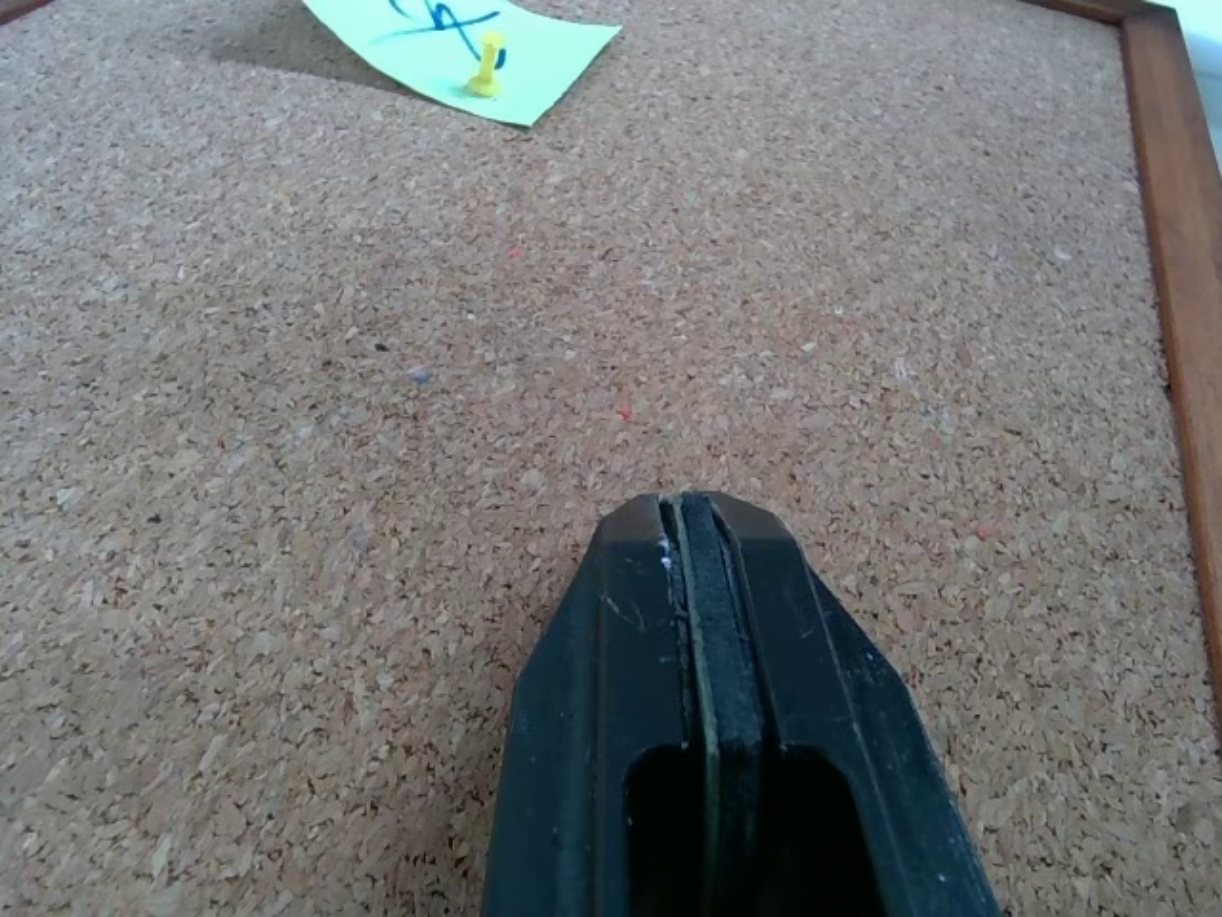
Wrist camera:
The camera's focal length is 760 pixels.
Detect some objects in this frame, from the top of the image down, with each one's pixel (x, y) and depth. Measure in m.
- green sticky note: [432, 48]; 0.178 m
- yellow push pin: [484, 83]; 0.174 m

